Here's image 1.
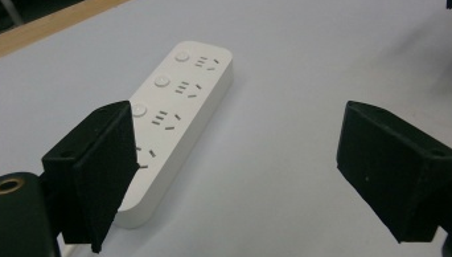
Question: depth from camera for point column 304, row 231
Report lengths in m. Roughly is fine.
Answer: 0.22

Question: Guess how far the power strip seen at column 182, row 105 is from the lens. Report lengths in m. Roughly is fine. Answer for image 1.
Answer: 0.26

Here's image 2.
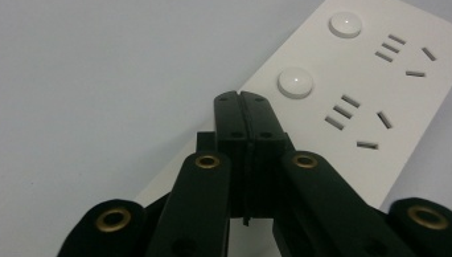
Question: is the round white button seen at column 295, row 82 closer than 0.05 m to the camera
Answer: no

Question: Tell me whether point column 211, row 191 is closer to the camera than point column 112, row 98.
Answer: yes

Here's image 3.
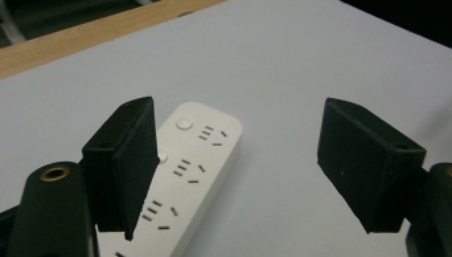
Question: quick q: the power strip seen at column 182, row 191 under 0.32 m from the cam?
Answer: yes

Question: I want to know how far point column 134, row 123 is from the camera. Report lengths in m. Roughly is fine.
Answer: 0.09

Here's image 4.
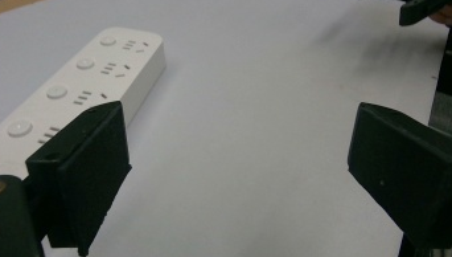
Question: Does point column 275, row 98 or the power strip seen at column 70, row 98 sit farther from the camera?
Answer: point column 275, row 98

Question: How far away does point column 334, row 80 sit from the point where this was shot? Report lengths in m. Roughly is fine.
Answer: 0.32

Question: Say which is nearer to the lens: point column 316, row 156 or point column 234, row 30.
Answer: point column 316, row 156

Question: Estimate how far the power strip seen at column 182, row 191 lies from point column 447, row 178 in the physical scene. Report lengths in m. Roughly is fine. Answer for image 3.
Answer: 0.17

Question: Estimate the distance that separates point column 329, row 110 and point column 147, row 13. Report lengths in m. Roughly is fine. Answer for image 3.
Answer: 0.45

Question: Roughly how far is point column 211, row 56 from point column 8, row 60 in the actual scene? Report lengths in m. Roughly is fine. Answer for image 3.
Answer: 0.27

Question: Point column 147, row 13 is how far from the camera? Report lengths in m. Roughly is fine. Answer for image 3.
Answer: 0.48

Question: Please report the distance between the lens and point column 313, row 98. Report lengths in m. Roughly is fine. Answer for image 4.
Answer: 0.29

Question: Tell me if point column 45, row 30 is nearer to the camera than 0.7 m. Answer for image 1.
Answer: yes

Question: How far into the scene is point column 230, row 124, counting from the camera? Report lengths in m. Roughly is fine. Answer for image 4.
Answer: 0.26

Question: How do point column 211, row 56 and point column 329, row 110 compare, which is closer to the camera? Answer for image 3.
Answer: point column 329, row 110

